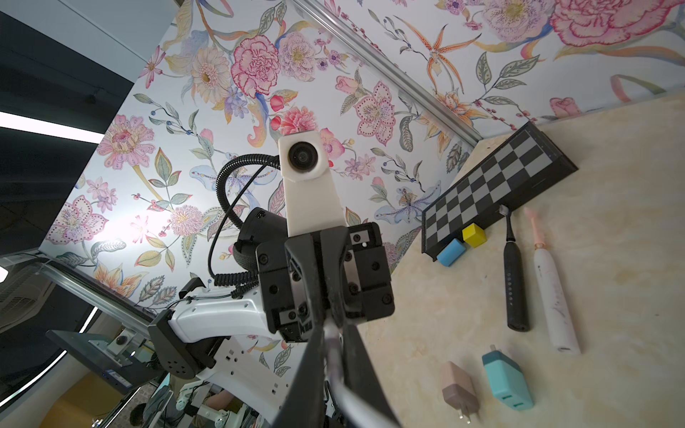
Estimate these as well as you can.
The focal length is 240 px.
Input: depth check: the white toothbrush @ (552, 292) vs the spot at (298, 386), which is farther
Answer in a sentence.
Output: The more distant is the white toothbrush @ (552, 292).
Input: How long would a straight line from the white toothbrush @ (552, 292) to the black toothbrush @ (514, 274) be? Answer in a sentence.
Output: My estimate is 6.2 centimeters.
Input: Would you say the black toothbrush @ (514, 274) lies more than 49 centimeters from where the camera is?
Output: No.
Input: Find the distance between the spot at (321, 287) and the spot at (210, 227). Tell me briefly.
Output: Approximately 70.6 centimeters.
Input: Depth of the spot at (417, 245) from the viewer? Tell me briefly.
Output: Around 69.3 centimeters.
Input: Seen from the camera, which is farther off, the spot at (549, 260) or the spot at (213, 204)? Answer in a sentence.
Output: The spot at (213, 204), it's more distant.
